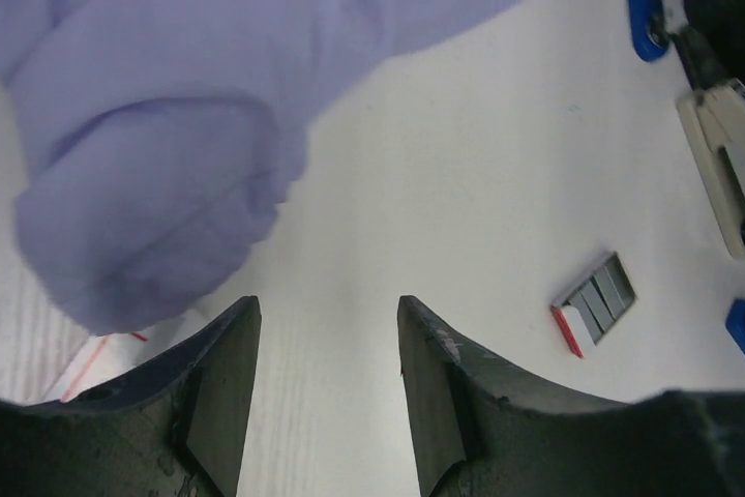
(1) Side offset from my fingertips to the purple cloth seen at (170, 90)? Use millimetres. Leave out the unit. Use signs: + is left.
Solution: 47
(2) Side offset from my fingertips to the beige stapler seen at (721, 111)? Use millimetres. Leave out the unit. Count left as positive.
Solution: -310
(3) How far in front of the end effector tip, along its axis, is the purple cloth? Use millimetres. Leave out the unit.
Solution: 41
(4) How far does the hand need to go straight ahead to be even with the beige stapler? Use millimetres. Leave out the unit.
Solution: 224
